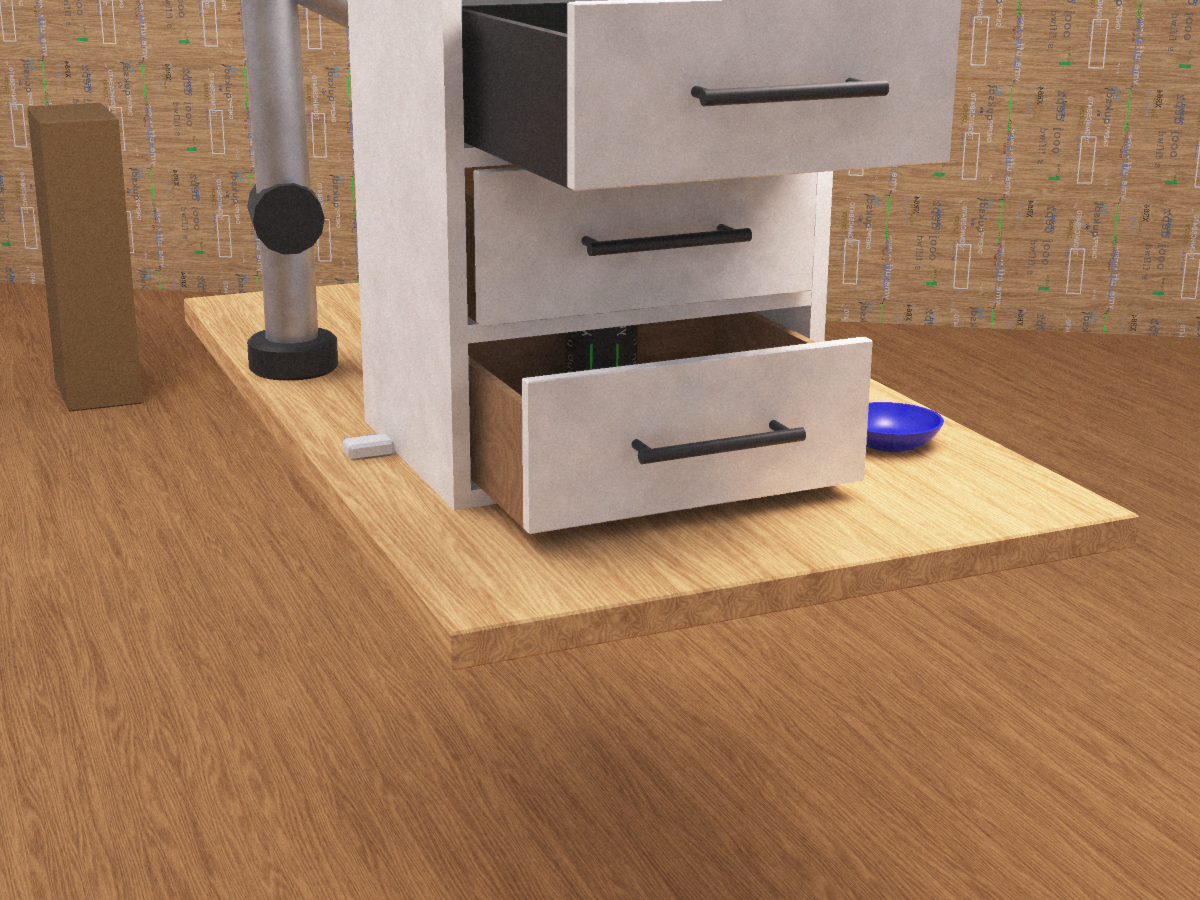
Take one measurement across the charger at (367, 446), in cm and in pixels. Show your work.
Real size ≈ 4.5 cm
Endpoints: (343, 449), (393, 443)
Size in the image = √((393 - 343)² + (449 - 443)²) = 50 px
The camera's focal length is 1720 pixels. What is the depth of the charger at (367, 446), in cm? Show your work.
Depth = focal length · real size / size in the image = 1720 · 4.5 / 50 = 154.8 cm
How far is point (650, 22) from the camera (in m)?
1.145
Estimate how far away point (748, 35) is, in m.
1.177
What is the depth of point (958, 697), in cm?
247.2
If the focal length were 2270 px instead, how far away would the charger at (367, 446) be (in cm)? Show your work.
Depth = focal length · real size / size in the image = 2270 · 4.5 / 50 = 204.3 cm
